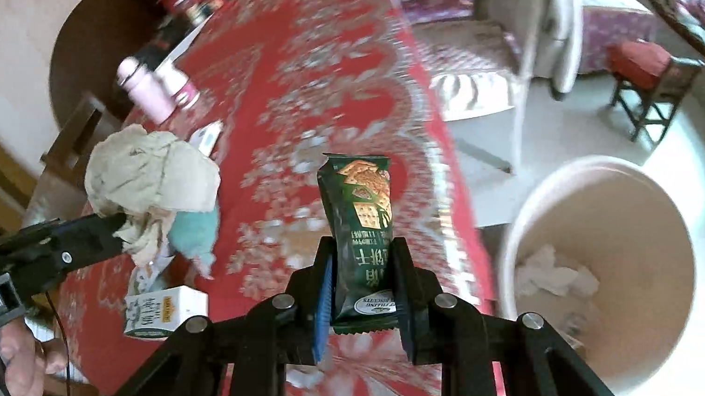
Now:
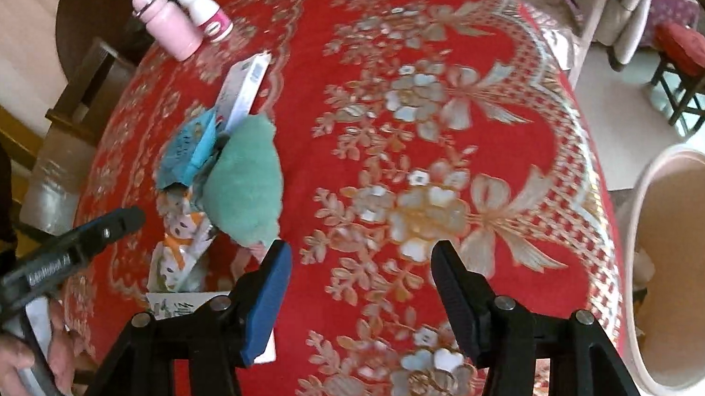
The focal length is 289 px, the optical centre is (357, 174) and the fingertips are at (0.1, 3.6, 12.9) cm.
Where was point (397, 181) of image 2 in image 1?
[289, 215]
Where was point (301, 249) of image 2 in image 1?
[227, 264]
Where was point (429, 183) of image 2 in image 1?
[309, 215]
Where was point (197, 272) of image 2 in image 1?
[161, 281]
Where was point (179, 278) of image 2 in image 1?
[148, 284]
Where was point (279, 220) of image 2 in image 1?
[215, 245]
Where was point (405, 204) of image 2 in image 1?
[292, 231]
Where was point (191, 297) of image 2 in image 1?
[155, 294]
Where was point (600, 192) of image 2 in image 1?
[453, 213]
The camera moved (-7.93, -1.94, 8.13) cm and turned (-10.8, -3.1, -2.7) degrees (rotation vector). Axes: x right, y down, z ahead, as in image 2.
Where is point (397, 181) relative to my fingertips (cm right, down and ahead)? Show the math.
Same point in image 1: (289, 215)
Lens distortion: small
Corrected for the turn = (289, 215) rotated by (10.8, 3.1, 2.7) degrees = (305, 157)
Shift in x = 305 - 397 = -92 px
Pixels from centre = 305 - 357 = -52 px
Depth = (focal length * move right - pixels from centre * move ahead) / shift = (289 * (-7.93) - (-52) * 8.13) / (-92) = (-2291.77 - (-422.76)) / (-92) = -1869.01 / (-92) = 20.3 cm
Right of the camera = (x - centre x) * depth / focal length = (397 - 357) * 20.3 / 289 = 2.8 cm
Down from the camera = (y - centre y) * depth / focal length = (181 - 174) * 20.3 / 289 = 0.5 cm
Offset = (right, down, depth) - fingertips = (2.8, 0.5, 20.3) - (0.1, 3.6, 12.9) = (2.7, -3.1, 7.4) cm
Would closing now pinch that exact spot? no
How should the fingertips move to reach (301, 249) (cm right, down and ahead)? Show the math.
Same point in image 1: (227, 264)
Lens distortion: too large to triangulate
Estimated depth ≈ 19.8 cm
Right of the camera ≈ -4.0 cm
Down from the camera ≈ 5.4 cm
Offset = (right, down, depth) - fingertips = (-4.0, 5.4, 19.8) - (0.1, 3.6, 12.9) = (-4.1, 1.8, 6.9) cm
Would closing now pinch that exact spot? no
